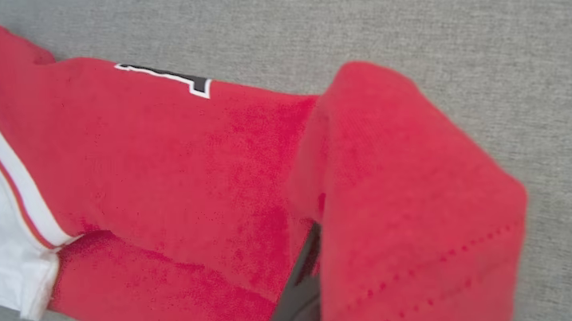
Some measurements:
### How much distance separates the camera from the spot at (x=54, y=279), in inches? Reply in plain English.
8.9 in from the camera.

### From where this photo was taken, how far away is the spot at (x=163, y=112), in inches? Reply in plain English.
Maybe 7.8 in.

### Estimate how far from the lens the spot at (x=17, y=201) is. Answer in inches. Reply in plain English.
The camera is 8.7 in from the spot at (x=17, y=201).

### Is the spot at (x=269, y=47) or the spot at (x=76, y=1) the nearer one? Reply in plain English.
The spot at (x=269, y=47).

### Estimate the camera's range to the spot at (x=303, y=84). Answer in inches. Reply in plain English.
The spot at (x=303, y=84) sits about 7.5 in away.

